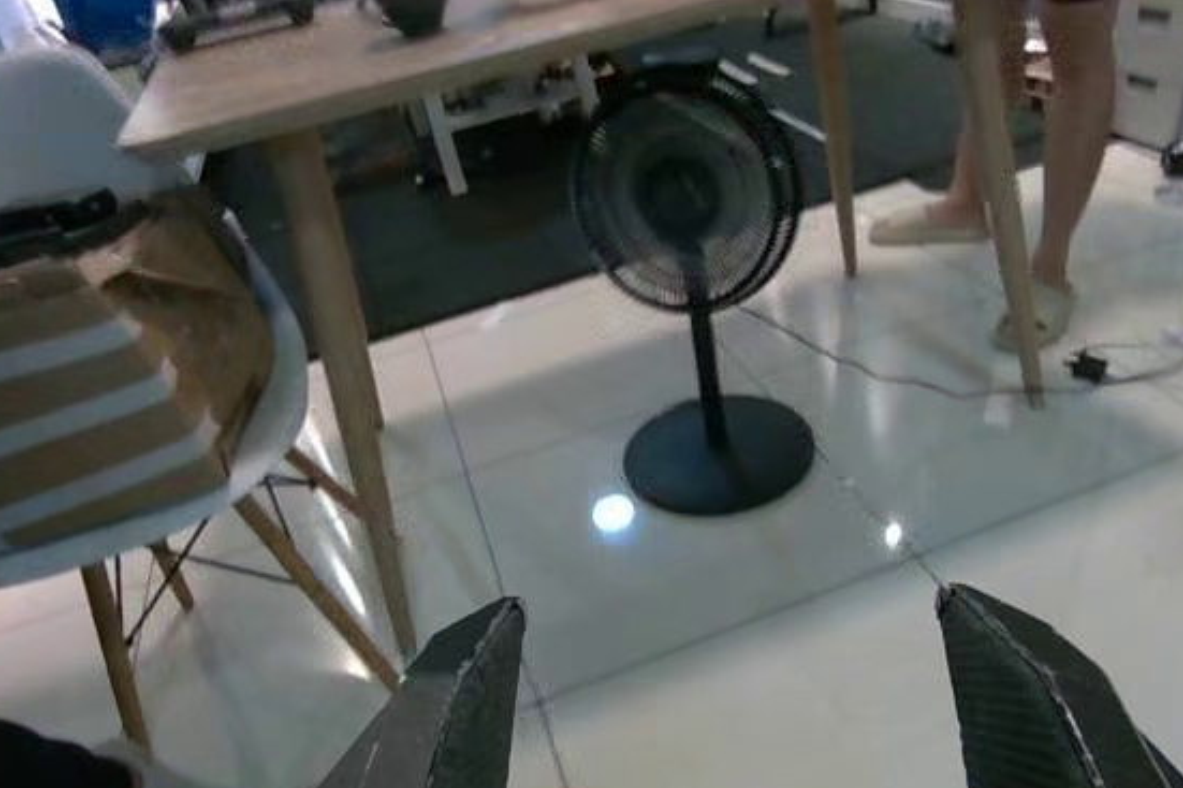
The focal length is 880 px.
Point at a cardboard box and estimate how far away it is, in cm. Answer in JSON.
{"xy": [121, 359], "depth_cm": 79.9}
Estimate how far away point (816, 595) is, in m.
1.20
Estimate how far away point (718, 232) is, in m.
1.19
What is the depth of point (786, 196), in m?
1.17
